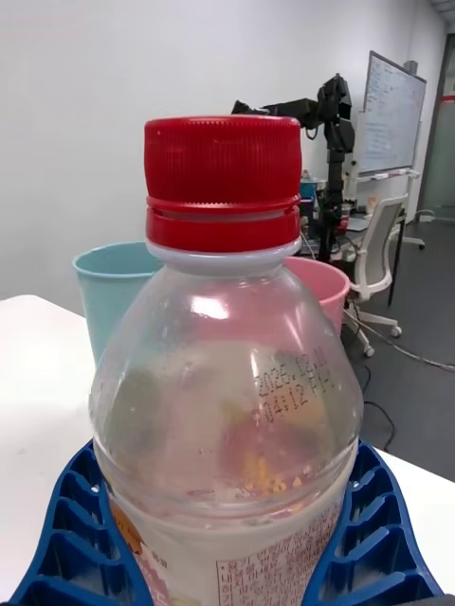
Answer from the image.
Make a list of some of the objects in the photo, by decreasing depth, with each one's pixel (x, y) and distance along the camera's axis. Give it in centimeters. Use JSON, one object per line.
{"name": "whiteboard", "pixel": [393, 97], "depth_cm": 333.7}
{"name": "white office chair", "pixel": [372, 269], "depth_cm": 224.0}
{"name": "pink cup", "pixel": [331, 287], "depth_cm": 39.3}
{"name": "light blue cup", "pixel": [110, 276], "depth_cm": 38.8}

